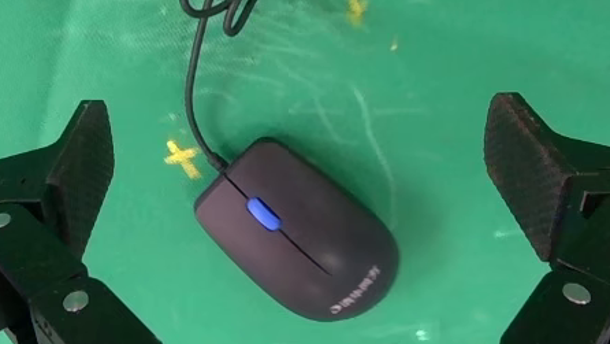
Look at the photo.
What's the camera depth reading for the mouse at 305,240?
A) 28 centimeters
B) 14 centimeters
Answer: A
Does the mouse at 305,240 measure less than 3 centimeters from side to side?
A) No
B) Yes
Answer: A
